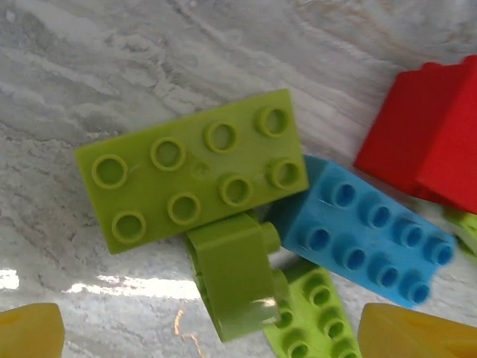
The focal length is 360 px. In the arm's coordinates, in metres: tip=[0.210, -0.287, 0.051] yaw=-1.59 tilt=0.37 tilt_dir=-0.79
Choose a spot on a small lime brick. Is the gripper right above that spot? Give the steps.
Small lime brick: at (230, 275)
Where the gripper would land: (203, 310)
Offset right in the image ≈ 0.007 m
Offset up in the image ≈ 0.010 m
Image right, in the arm's axes = (cos(yaw), sin(yaw)) = (cos(-1.59), sin(-1.59)) = (-0.019, -1.000)
Image up, in the arm's axes = (-sin(yaw), cos(yaw)) = (1.000, -0.019)
Move = offset right · image right + offset up · image up = 0.007 · (-0.019, -1.000) + 0.010 · (1.000, -0.019) = (0.010, -0.007) m
Target = tip + move = (0.210, -0.287) + (0.010, -0.007) = (0.220, -0.294) m
Length of the move = √(0.010² + (-0.007)²) = 0.012 m
Lined up (within 0.02 m)? 0.012 < 0.02, so yes
